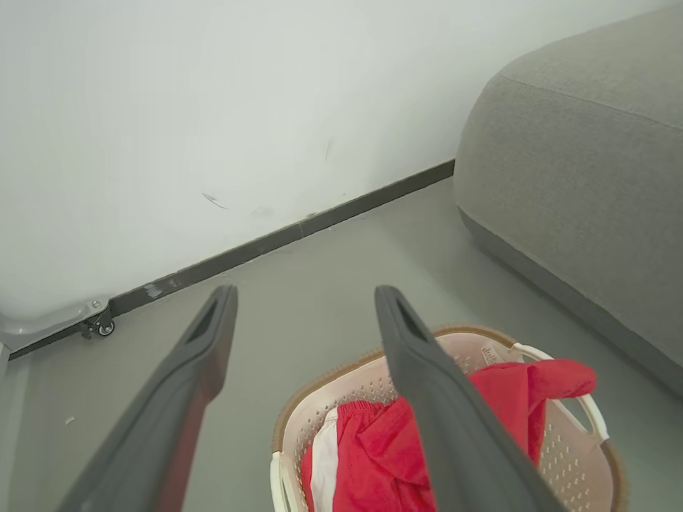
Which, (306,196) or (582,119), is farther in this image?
(306,196)

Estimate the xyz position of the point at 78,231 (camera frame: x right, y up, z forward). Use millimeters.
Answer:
(-507, 49, 625)

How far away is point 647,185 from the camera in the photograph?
37.9cm

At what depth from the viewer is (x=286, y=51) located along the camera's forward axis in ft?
2.06

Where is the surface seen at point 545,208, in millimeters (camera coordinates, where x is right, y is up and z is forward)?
(281, 66, 497)

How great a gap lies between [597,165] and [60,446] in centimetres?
89.5

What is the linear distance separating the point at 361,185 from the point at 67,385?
770 millimetres

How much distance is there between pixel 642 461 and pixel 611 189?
1.168ft

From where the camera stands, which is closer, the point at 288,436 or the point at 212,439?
the point at 288,436

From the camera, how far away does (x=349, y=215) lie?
90.0 cm

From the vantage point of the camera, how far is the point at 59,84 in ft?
1.64

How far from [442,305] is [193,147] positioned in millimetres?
560

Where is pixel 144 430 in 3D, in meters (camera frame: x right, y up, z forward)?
(-0.036, -0.032, 0.059)

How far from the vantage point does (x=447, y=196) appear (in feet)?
2.98

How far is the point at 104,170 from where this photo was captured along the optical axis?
59.4 centimetres

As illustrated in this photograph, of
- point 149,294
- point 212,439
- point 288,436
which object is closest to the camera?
point 288,436

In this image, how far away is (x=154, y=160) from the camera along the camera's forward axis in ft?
2.05

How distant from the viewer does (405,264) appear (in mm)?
761

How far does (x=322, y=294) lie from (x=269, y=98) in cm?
39.8

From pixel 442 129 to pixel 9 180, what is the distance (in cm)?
90.3

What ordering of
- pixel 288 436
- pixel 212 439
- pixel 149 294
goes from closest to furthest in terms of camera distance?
1. pixel 288 436
2. pixel 212 439
3. pixel 149 294

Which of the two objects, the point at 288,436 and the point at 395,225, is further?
the point at 395,225

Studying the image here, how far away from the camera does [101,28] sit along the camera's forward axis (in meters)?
0.49
